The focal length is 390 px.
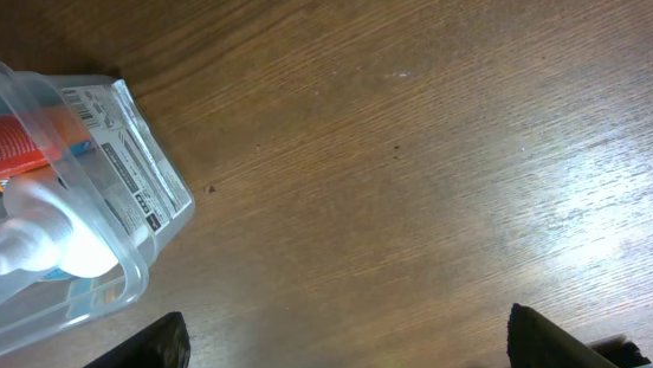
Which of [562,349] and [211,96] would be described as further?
[211,96]

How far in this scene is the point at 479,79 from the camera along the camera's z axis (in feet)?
0.78

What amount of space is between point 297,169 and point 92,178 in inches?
4.84

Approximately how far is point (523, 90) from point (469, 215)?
0.09 m

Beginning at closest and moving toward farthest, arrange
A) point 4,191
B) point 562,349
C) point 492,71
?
point 562,349, point 4,191, point 492,71

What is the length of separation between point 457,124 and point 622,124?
102 millimetres

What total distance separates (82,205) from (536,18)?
265mm

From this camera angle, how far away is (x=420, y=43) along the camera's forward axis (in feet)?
0.77

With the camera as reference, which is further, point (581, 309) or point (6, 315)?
point (581, 309)

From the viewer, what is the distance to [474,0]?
0.736 ft

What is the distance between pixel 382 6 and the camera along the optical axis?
0.755 feet

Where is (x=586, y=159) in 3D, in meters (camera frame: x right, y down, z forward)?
(0.169, -0.016, 0.246)

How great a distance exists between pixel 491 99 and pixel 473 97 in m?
0.01

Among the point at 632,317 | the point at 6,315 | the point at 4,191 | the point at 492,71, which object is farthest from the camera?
the point at 632,317

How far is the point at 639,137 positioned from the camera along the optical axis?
0.24 m

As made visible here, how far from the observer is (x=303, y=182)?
0.889 feet

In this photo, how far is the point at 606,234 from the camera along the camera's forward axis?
25.9 centimetres

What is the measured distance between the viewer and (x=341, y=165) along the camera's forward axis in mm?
264

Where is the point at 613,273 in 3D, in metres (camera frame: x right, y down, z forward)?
(0.206, 0.065, 0.268)

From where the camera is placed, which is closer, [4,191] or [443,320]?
[4,191]

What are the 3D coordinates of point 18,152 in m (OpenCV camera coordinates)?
(-0.135, -0.014, 0.169)

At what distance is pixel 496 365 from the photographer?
0.30m

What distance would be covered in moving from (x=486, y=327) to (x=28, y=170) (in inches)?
12.26
